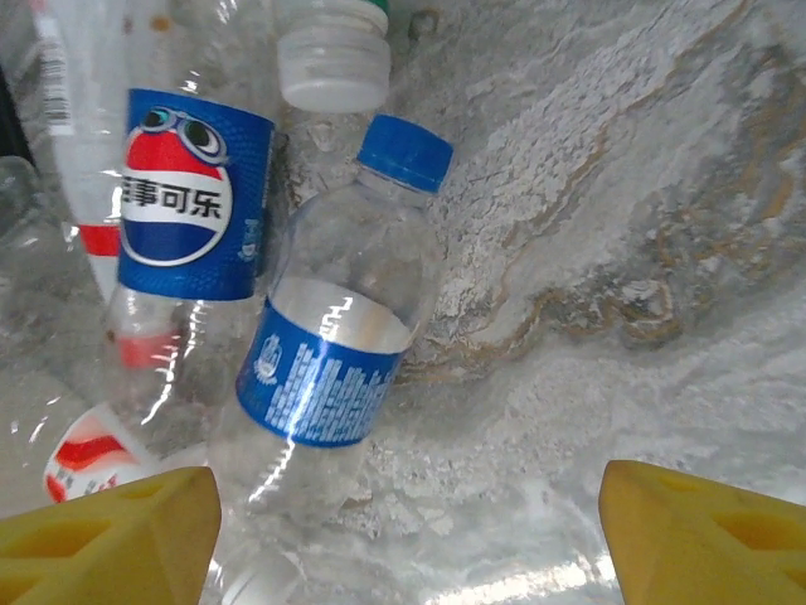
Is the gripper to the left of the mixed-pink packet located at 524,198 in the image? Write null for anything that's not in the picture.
null
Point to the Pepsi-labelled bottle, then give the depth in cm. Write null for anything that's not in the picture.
183,202, 18.7 centimetres
